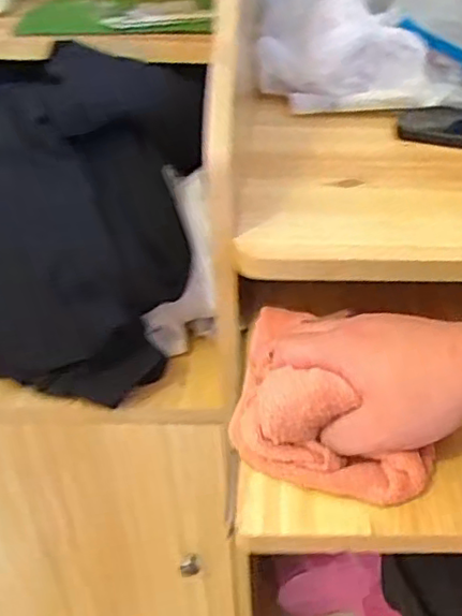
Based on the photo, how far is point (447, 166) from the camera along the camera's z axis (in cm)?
58.4

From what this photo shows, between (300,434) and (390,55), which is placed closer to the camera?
(300,434)

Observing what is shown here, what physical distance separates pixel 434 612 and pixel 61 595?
44.3cm

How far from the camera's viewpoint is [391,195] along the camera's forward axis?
0.539 m

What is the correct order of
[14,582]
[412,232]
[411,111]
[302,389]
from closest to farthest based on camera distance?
[302,389]
[412,232]
[411,111]
[14,582]

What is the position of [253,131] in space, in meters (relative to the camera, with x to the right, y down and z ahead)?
(0.025, -0.174, 0.672)

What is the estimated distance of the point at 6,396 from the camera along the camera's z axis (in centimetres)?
59.8

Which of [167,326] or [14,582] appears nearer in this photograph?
[167,326]

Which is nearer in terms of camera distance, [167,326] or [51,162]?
[51,162]

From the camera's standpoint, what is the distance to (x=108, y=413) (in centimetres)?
57.9

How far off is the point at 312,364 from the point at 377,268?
0.101 meters

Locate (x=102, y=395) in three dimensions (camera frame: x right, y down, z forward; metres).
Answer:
(-0.112, 0.079, 0.586)

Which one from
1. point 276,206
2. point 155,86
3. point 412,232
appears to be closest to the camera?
point 412,232

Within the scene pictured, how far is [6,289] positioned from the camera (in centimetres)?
55.6

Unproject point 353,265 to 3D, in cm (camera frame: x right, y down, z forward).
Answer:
(8.6, -2.9, 45.2)

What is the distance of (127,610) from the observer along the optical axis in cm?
77.4

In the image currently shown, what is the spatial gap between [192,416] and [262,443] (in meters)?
0.207

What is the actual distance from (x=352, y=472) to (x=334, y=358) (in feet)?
0.228

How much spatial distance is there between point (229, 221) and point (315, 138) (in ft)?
0.734

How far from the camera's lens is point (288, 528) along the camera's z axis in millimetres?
364

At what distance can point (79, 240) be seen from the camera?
1.792 feet

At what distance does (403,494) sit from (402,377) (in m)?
0.072

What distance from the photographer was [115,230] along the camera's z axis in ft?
1.826
